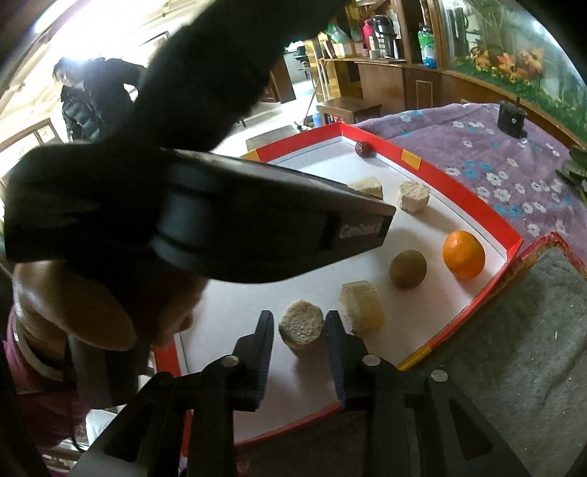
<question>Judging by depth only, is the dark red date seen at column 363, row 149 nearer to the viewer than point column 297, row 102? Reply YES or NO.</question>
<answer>YES</answer>
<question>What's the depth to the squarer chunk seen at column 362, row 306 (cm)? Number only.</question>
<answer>10.8</answer>
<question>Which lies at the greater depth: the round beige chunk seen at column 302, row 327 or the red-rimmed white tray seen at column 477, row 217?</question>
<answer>red-rimmed white tray</answer>
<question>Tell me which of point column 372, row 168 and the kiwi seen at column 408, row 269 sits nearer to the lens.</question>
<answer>kiwi seen at column 408, row 269</answer>
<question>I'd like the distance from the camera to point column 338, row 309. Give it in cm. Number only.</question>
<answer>13.8</answer>
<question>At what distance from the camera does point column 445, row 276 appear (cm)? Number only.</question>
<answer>13.2</answer>
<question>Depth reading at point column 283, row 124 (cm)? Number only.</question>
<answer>228.5</answer>
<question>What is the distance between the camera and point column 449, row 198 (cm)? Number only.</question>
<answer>16.5</answer>
